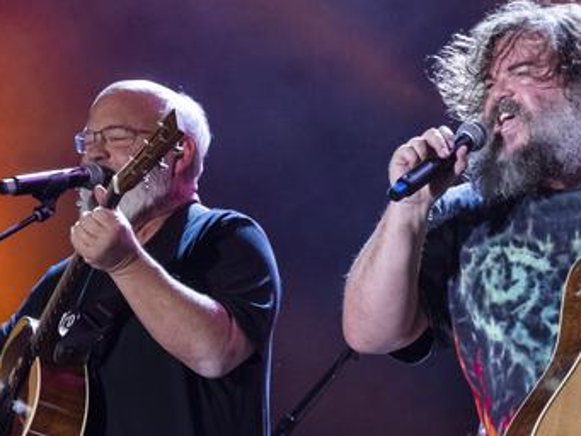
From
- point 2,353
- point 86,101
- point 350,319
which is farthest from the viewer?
point 86,101

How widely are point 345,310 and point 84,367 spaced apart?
0.83 m

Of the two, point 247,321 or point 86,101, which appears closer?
point 247,321

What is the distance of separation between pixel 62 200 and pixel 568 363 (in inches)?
321

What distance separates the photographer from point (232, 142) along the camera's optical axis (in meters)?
13.5

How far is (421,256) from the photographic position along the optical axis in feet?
20.2

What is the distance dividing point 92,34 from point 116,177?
6.60 meters

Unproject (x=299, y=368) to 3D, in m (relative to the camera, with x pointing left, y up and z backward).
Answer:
(-0.05, -0.88, -13.55)

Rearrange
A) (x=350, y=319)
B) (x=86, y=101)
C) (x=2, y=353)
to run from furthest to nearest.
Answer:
(x=86, y=101) → (x=2, y=353) → (x=350, y=319)

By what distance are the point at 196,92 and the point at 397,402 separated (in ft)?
7.12

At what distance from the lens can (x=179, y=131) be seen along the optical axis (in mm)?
6624

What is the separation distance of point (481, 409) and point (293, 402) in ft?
25.3

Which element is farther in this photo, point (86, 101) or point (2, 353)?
point (86, 101)

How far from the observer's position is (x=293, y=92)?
13.5 meters

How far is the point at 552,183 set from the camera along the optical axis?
6081mm

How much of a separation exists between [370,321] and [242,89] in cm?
751

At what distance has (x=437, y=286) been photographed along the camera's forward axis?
6.22m

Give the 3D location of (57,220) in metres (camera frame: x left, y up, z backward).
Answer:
(1.28, -0.01, -12.82)

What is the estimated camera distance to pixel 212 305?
651cm

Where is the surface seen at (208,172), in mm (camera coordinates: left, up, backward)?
(470, 259, -13384)

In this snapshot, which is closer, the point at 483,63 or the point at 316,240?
the point at 483,63

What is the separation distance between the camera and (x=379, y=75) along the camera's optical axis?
530 inches

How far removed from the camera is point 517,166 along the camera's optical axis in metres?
5.98
